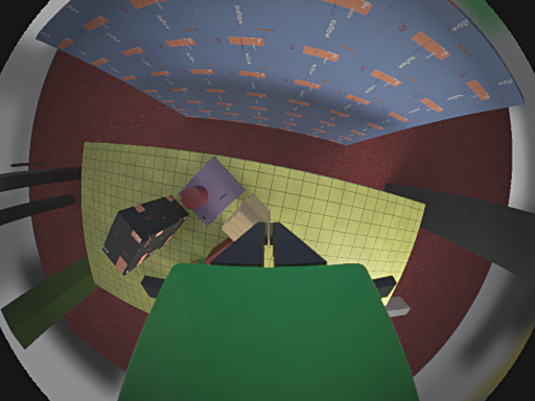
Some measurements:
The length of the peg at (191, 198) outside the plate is 4.5 cm.
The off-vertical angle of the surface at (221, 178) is 90°.
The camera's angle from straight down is 9°.
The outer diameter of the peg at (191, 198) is 4.9 cm.
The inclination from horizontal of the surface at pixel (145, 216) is 90°.
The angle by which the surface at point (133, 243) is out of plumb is 90°.
